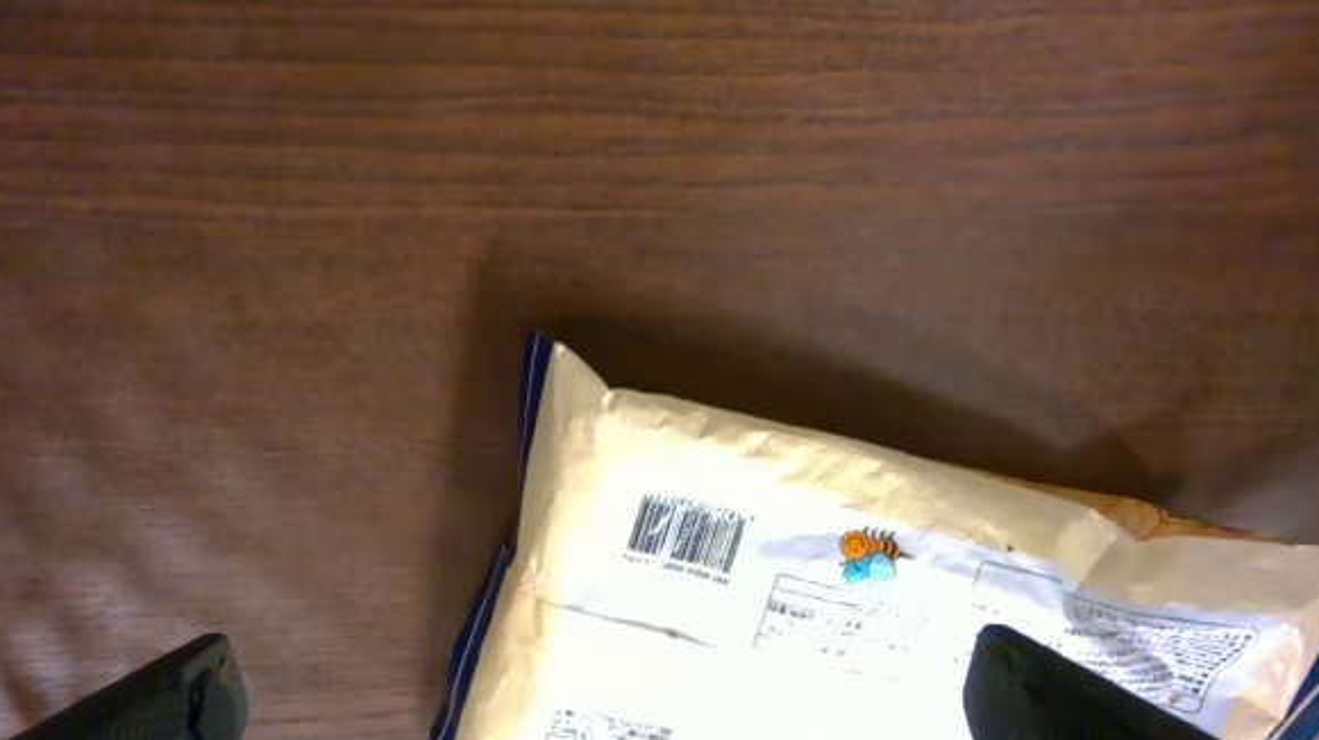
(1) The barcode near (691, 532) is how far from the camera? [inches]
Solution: 6.8
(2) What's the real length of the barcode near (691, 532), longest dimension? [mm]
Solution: 24
